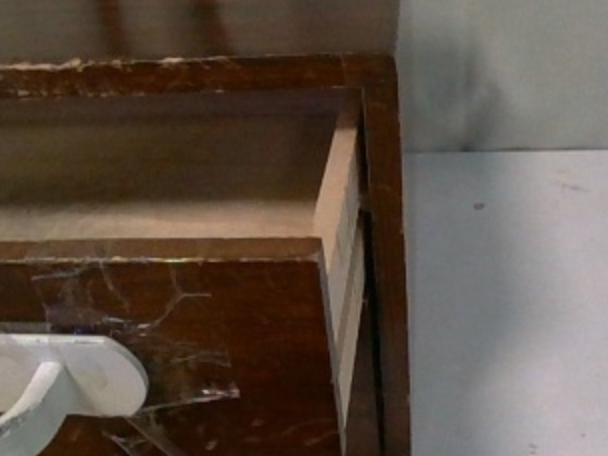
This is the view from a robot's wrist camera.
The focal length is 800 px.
<question>Is it the point at column 497, row 191 or the point at column 197, row 439 that's farther from the camera? Format: JSON</question>
<answer>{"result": "point at column 497, row 191"}</answer>
<question>How far back from the lens is the point at column 51, row 417, in meters? Format: JSON</question>
<answer>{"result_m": 0.212}</answer>
<question>How far is the point at column 351, row 285 from where the picture was taken, in meters? Format: JSON</question>
<answer>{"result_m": 0.270}</answer>
<question>The point at column 175, row 225 is how far from the camera, in meters? Format: JSON</question>
<answer>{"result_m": 0.346}</answer>
